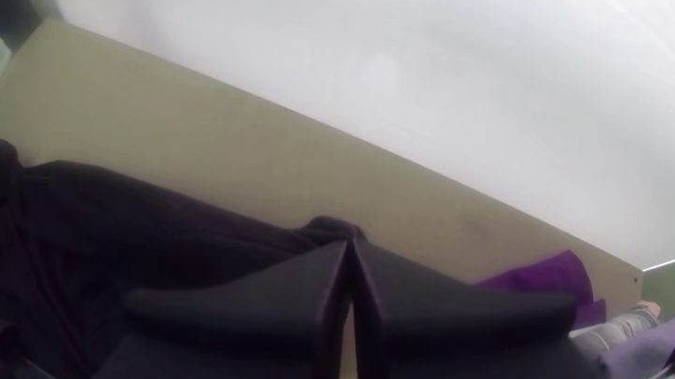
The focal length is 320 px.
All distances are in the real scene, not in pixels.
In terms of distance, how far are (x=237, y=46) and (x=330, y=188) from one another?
0.303m

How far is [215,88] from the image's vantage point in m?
0.351

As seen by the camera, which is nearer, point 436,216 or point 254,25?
point 436,216

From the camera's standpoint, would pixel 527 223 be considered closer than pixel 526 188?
Yes

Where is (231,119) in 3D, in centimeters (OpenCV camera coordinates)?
(-11.8, -7.6, 33.7)

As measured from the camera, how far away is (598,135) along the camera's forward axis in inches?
11.90

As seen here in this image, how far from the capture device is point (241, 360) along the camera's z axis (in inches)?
1.52

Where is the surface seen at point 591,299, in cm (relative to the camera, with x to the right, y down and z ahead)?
(26.4, 12.4, 24.4)

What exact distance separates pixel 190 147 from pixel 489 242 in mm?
335

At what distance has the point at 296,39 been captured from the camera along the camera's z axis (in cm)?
39.8

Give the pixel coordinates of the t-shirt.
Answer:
[118,230]

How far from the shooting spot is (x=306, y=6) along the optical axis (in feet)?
1.120

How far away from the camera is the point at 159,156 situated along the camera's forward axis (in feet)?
1.036

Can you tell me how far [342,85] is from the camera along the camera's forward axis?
43.7cm

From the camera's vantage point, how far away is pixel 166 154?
1.041 feet

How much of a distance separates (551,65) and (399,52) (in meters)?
0.178

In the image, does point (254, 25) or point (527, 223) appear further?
point (254, 25)

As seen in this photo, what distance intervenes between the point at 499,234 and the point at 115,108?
0.487m
